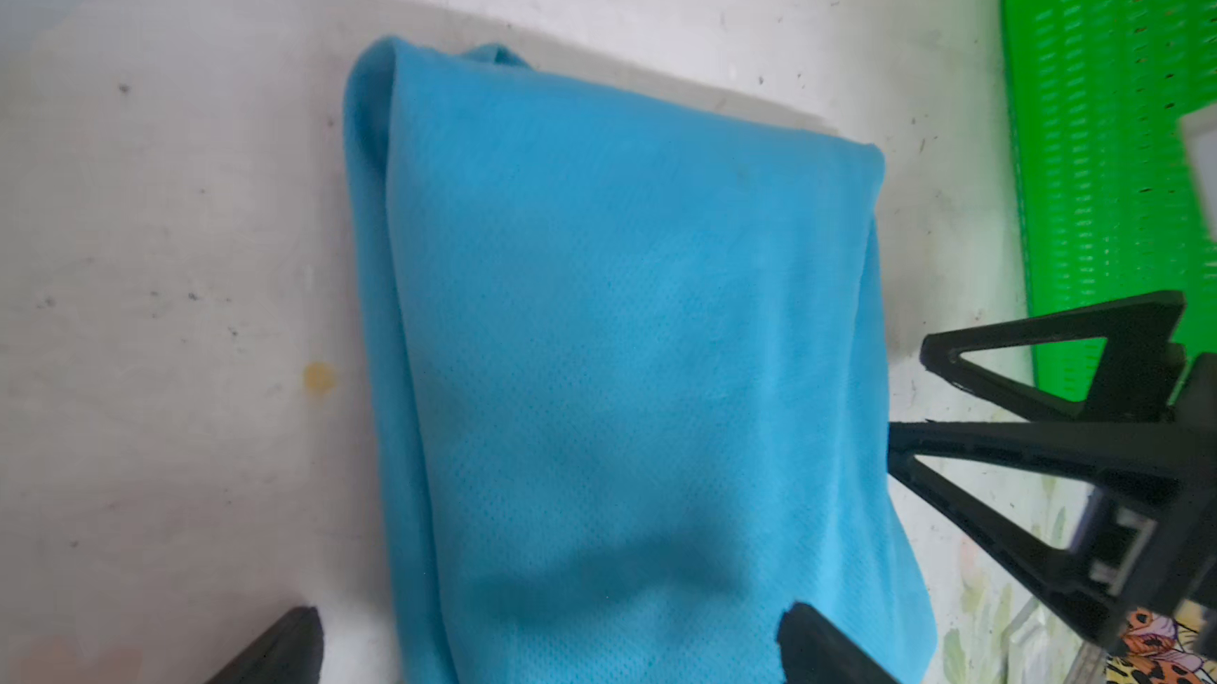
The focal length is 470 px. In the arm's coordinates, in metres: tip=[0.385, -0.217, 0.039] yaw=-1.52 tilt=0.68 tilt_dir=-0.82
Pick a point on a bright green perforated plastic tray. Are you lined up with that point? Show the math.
Bright green perforated plastic tray: pixel (1096, 152)
Where the gripper would land if it went straight down: (553, 633)
Offset right in the picture ≈ 0.378 m
Offset up in the picture ≈ 0.160 m
Picture right, in the arm's axes = (cos(yaw), sin(yaw)) = (cos(-1.52), sin(-1.52)) = (0.051, -0.999)
Picture up, in the arm's axes = (-sin(yaw), cos(yaw)) = (0.999, 0.051)
Move = offset right × picture right + offset up × picture up = 0.378 × (0.051, -0.999) + 0.160 × (0.999, 0.051) = (0.179, -0.369) m
Target = tip + move = (0.385, -0.217) + (0.179, -0.369) = (0.564, -0.586) m
Length of the move = √(0.179² + (-0.369)²) = 0.410 m
Lined up (within 0.02 m)? 0.410 ≥ 0.02, so no
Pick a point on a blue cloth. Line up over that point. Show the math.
Blue cloth: pixel (619, 255)
Where the gripper would land if it went straight down: (553, 633)
Offset right in the picture ≈ 0.017 m
Offset up in the picture ≈ 0.073 m
Picture right, in the arm's axes = (cos(yaw), sin(yaw)) = (cos(-1.52), sin(-1.52)) = (0.051, -0.999)
Picture up, in the arm's axes = (-sin(yaw), cos(yaw)) = (0.999, 0.051)
Move = offset right × picture right + offset up × picture up = 0.017 × (0.051, -0.999) + 0.073 × (0.999, 0.051) = (0.074, -0.013) m
Target = tip + move = (0.385, -0.217) + (0.074, -0.013) = (0.459, -0.230) m
Length of the move = √(0.074² + (-0.013)²) = 0.075 m
Lined up to begin with (within 0.02 m)? 0.075 ≥ 0.02, so no
